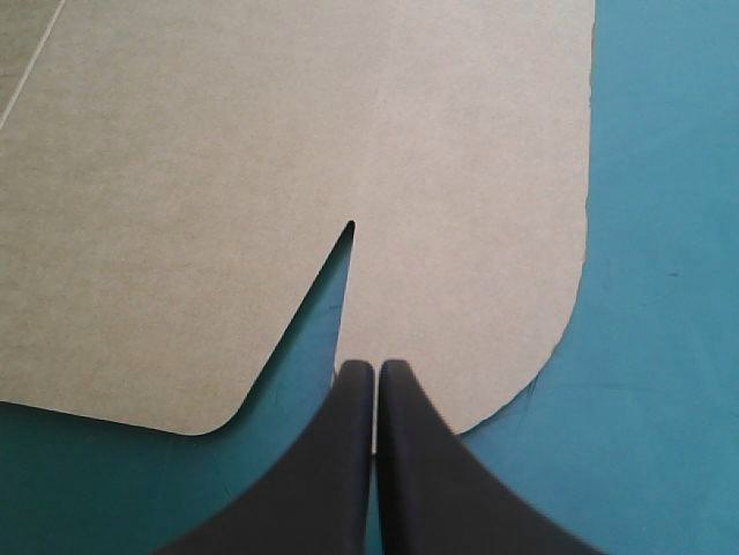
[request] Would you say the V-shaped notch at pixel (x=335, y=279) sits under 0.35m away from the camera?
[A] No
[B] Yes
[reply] [B]
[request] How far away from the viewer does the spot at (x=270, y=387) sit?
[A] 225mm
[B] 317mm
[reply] [A]
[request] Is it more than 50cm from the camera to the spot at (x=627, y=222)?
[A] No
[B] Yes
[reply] [A]
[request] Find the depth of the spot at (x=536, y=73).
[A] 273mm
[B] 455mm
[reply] [A]
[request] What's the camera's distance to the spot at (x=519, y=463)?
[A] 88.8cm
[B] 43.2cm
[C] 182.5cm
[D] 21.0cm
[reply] [D]
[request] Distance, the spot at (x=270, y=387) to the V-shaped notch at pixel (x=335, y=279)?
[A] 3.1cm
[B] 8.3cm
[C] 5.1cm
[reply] [C]
